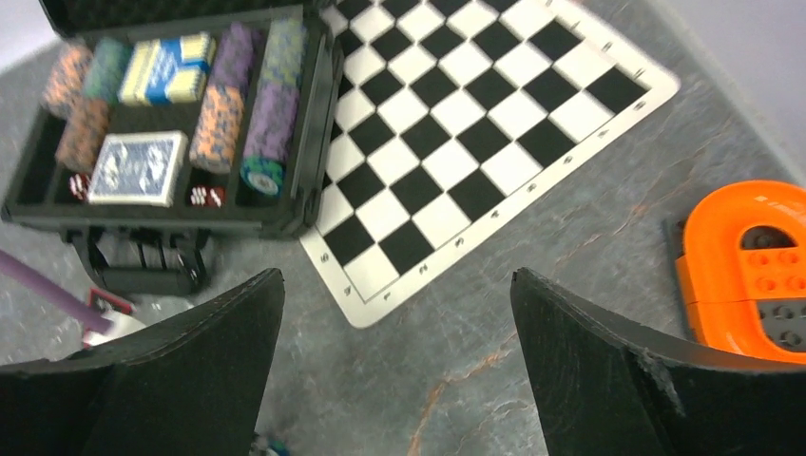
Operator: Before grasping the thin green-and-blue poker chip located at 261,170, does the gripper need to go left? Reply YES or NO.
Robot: YES
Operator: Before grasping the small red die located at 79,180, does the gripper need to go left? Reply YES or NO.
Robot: YES
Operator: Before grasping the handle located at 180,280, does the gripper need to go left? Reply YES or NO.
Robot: YES
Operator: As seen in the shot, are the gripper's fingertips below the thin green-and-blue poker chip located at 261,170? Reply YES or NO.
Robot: YES.
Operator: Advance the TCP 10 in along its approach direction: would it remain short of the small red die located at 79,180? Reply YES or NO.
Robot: NO
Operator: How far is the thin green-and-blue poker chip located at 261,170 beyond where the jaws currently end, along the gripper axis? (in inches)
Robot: That'd be 6.4 in.
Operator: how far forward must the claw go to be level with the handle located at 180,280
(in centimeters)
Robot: About 11.4 cm, forward only.
